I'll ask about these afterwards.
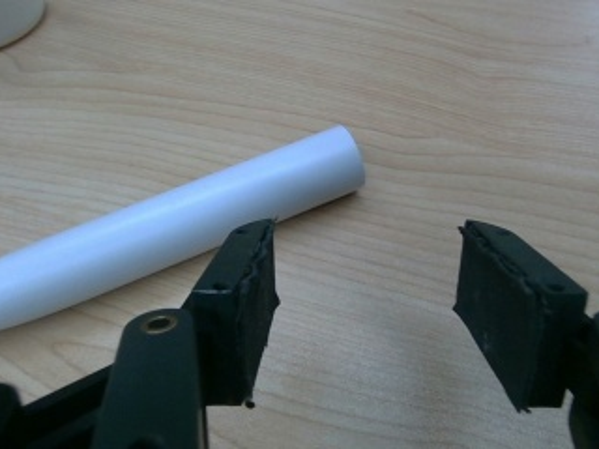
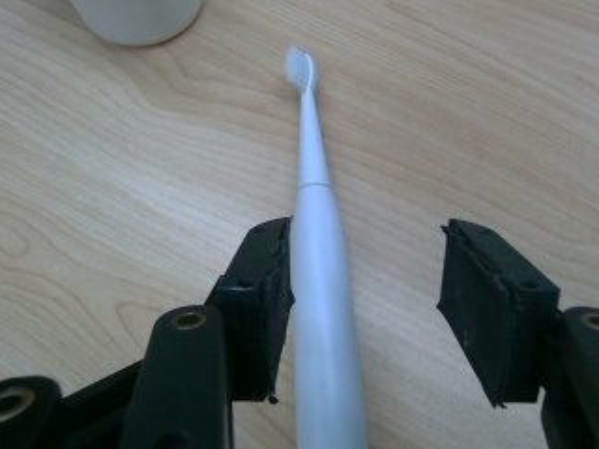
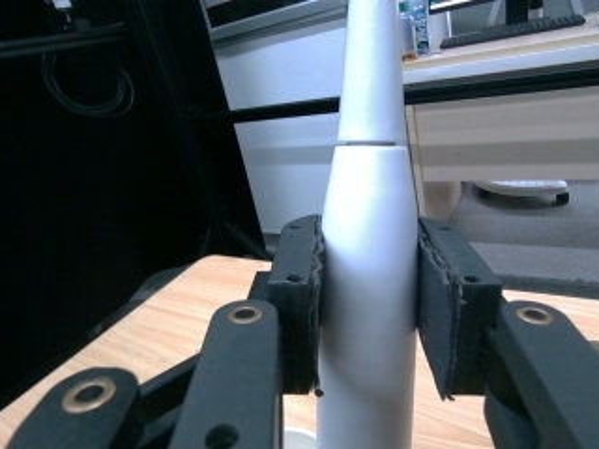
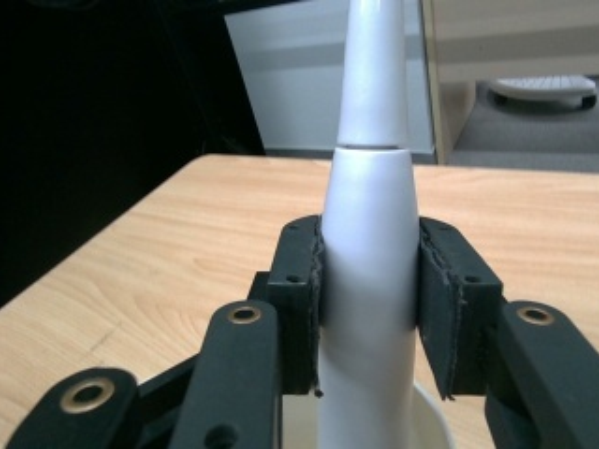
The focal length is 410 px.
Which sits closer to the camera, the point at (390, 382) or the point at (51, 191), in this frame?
point at (390, 382)
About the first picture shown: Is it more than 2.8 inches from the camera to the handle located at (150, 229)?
yes
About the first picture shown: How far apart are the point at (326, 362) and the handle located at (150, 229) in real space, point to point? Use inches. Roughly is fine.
3
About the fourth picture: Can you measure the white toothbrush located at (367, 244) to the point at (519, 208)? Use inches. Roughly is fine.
11
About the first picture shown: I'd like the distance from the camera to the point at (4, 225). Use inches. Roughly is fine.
7
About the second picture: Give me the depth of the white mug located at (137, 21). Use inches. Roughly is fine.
9
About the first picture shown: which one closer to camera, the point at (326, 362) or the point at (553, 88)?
point at (326, 362)
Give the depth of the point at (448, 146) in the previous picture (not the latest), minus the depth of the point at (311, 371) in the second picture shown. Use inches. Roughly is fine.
47
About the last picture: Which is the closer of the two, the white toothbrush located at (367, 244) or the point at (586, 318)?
white toothbrush located at (367, 244)
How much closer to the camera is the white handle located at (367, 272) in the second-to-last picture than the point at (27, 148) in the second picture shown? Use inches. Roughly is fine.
5
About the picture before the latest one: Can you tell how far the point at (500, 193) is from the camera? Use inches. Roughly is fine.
69
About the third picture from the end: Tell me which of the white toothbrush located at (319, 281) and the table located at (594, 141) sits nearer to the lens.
white toothbrush
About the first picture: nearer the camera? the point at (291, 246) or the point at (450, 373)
point at (450, 373)
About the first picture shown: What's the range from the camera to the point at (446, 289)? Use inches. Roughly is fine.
5
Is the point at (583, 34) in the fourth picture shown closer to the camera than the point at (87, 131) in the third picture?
yes
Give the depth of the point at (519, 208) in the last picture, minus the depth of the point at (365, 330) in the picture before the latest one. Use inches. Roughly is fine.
9
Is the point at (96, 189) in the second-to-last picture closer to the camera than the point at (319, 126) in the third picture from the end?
no
